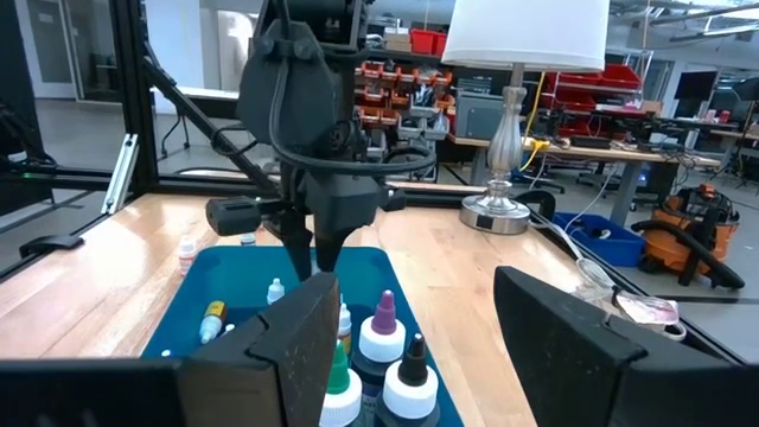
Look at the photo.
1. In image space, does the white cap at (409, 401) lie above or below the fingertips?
below
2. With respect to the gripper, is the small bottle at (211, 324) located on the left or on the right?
left
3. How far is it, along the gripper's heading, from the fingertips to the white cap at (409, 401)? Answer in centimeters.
approx. 4.8 centimeters
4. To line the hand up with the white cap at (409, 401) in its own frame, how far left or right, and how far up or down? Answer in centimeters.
right by 0.4 centimeters and down by 9.6 centimeters
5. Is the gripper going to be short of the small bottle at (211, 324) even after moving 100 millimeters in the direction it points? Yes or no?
yes
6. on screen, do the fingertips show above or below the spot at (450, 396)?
above
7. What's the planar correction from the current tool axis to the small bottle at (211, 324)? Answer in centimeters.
left by 16.4 centimeters and down by 16.0 centimeters
